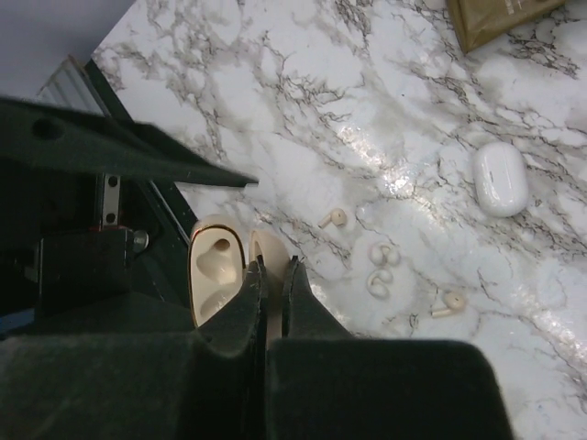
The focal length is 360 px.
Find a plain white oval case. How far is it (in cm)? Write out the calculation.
Pixel: (500, 179)
Edge pixels: (495, 142), (505, 216)
Size in pixels = √((505 - 495)² + (216 - 142)²) = 75 px
Actual size ≈ 6.6 cm
Depth = focal length × actual size / size in pixels = 360 × 6.6 / 75 = 31.7 cm
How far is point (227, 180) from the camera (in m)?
0.155
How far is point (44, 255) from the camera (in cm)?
16.4
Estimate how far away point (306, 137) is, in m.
0.411
